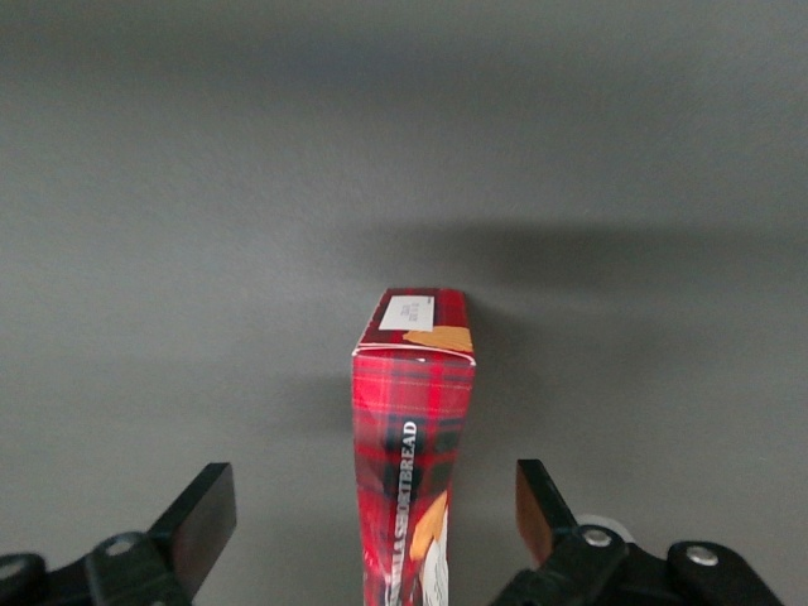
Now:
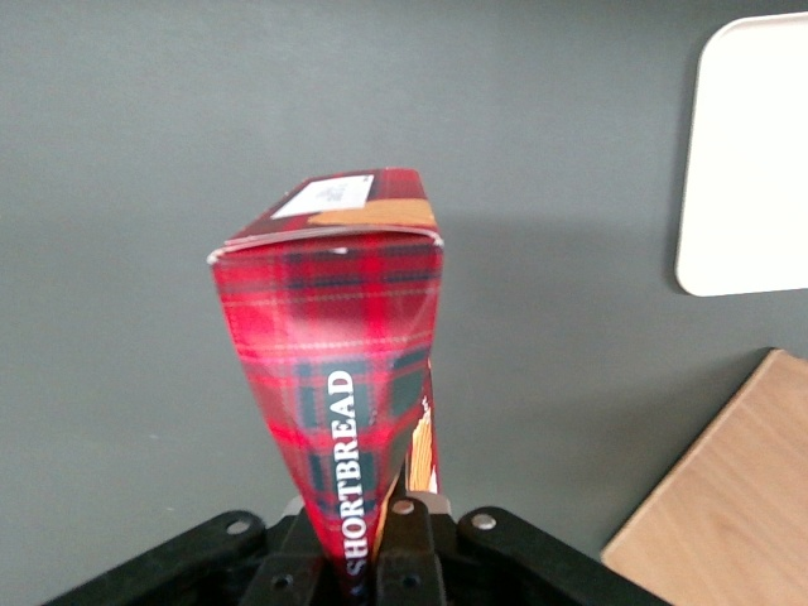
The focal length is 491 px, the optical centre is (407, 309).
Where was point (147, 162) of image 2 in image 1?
[68, 474]
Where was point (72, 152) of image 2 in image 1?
out of view
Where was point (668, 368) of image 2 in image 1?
out of view
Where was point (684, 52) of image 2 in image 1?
out of view
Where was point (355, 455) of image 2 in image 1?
moved
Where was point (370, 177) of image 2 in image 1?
moved
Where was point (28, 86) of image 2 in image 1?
out of view
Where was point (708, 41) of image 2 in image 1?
out of view
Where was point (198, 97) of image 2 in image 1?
[156, 385]
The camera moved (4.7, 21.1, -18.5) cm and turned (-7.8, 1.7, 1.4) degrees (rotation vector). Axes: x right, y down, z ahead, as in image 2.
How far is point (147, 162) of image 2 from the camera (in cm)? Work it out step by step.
In image 1: (68, 474)
Lens distortion: small
Without the rotation = (68, 474) rotated by (7.8, -1.7, -1.4) degrees = (62, 413)
Shift in y = 413 - 162 = 251 px
Pixels from centre = 413 - 309 = 104 px
Depth = (focal length · move down - pixels from centre · move ahead) / shift = (491 · 21.1 - 104 · (-18.5)) / 251 = (10360.1 - (-1924)) / 251 = 12284.1 / 251 = 48.9 cm
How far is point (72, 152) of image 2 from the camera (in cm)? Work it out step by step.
In image 1: out of view, so can't triangulate
Depth ≈ 48.0 cm
